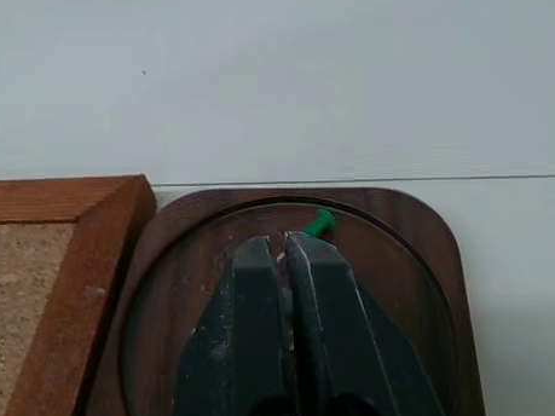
| measured depth of the green pin located at x=319, y=224 | 13.7 cm |
| the point at x=11, y=387 vs the point at x=265, y=209 farther | the point at x=265, y=209 |
| the green pin located at x=319, y=224 ↔ the point at x=16, y=402 distance | 9.1 cm |
